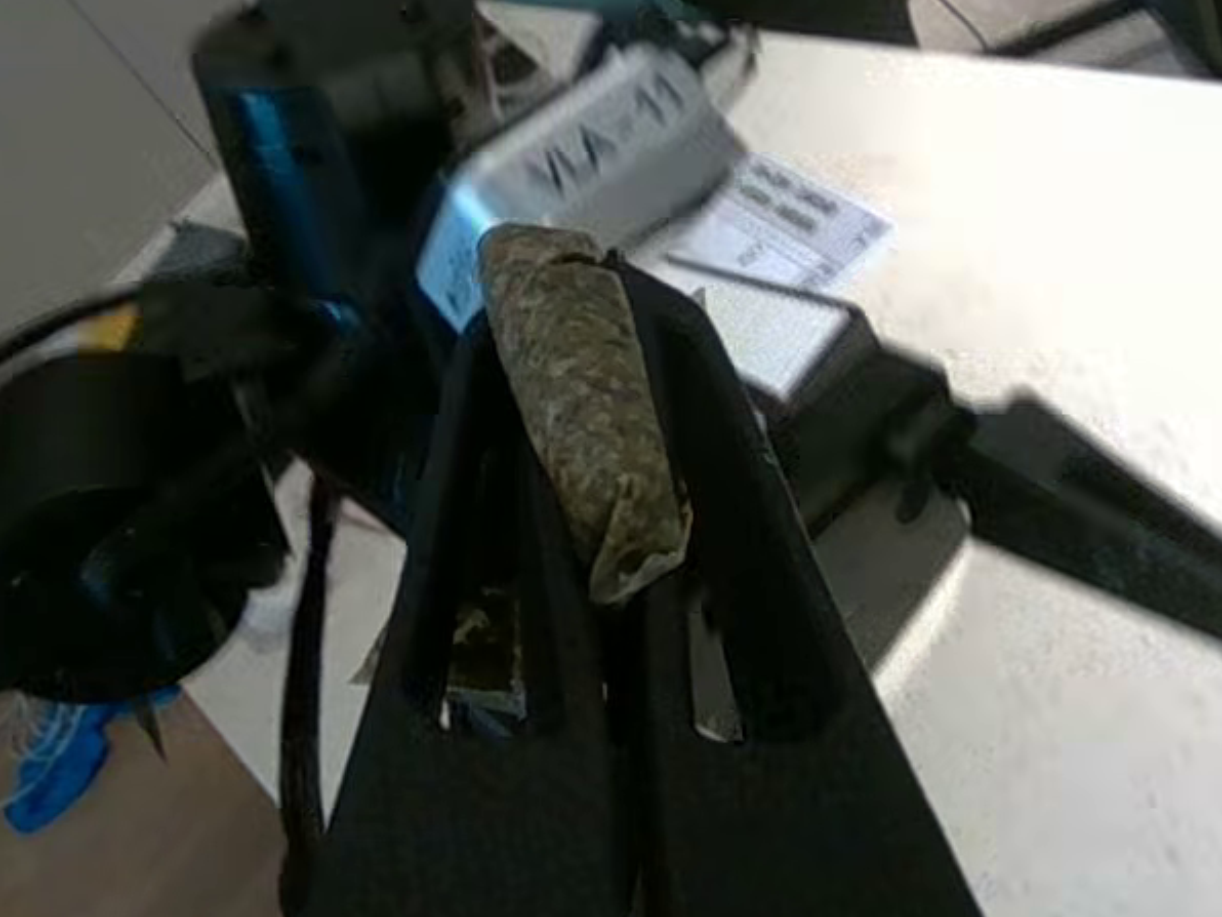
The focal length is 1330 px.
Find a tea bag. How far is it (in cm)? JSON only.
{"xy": [583, 407], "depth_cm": 10.5}
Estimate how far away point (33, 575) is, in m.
0.249
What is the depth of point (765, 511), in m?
0.100
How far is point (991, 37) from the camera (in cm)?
209.7
